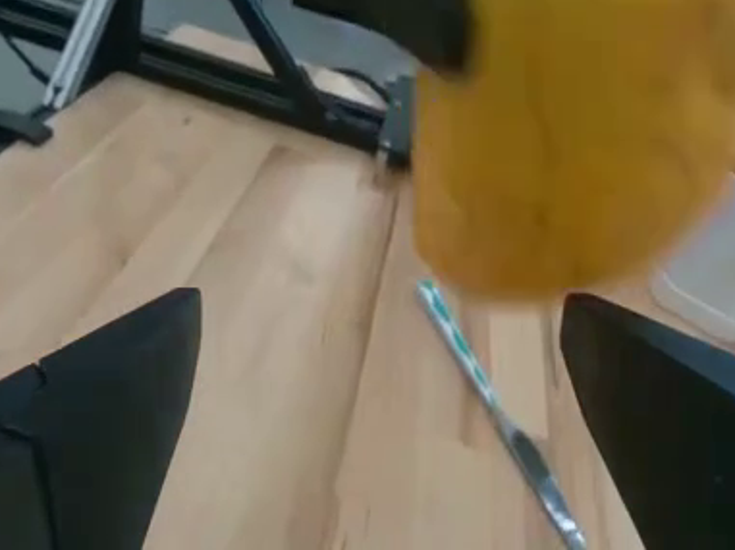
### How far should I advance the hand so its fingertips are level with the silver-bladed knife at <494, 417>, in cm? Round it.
25 centimeters

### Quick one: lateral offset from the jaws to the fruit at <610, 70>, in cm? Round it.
right: 3 centimeters

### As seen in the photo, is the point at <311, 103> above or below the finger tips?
above

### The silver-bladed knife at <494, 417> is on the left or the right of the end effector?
right

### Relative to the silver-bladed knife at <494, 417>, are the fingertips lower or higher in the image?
higher

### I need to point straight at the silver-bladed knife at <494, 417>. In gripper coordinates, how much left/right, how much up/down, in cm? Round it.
right: 10 centimeters and down: 23 centimeters

